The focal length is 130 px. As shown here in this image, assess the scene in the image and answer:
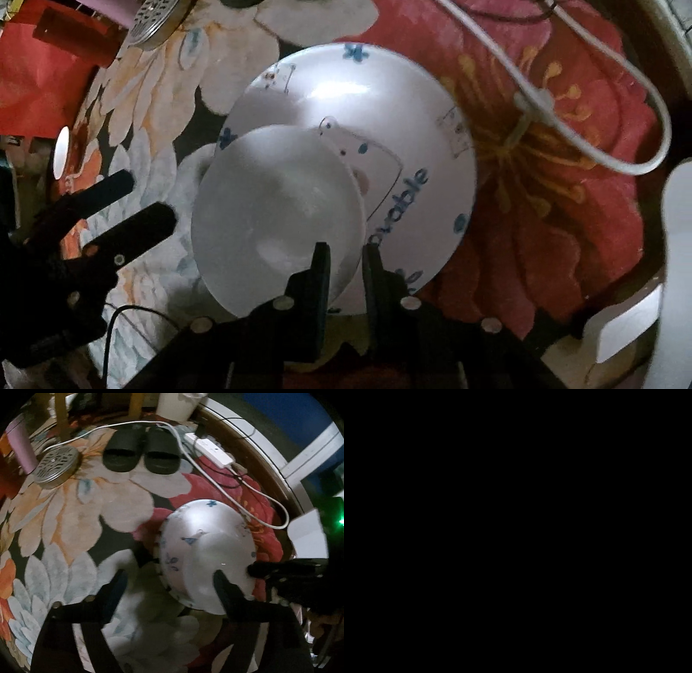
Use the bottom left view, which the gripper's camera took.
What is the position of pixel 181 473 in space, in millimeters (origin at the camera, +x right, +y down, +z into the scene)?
(26, -161, 312)

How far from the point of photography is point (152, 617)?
0.639ft

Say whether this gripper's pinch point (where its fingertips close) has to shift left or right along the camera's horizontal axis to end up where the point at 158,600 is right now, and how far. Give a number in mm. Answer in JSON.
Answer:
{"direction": "left", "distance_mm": 22}

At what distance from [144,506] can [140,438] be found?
183 mm

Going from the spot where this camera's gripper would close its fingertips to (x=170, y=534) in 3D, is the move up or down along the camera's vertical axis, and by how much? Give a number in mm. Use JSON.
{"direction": "up", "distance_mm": 38}

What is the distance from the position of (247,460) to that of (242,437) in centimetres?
10.8

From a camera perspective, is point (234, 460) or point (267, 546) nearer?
point (267, 546)

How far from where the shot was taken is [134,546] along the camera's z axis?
0.227 m

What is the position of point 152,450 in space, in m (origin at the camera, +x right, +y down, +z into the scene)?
(-0.045, -0.201, 0.261)

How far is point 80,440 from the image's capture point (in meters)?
0.265

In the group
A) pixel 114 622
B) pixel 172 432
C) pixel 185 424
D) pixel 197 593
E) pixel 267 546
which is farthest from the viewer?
pixel 185 424

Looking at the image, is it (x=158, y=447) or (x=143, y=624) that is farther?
(x=158, y=447)

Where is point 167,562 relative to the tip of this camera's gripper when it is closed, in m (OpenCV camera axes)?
(-0.006, 0.003, 0.063)

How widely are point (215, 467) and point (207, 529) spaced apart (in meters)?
0.252

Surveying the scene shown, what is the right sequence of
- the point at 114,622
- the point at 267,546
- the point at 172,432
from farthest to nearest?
1. the point at 172,432
2. the point at 267,546
3. the point at 114,622

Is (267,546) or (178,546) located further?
(267,546)

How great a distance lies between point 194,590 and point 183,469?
0.298 metres

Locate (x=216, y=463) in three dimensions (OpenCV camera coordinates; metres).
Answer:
(0.142, -0.232, 0.359)

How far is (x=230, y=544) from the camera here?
0.575ft

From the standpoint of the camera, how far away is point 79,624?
0.495ft

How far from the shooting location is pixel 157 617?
0.197 m

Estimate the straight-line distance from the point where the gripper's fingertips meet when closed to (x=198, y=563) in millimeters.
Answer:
44

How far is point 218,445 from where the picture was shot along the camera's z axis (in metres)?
0.436

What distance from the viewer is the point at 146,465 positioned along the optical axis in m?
0.281

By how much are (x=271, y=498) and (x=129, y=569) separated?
43.3 cm

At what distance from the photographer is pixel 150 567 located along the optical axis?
0.223 m

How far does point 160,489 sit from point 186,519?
0.334 feet
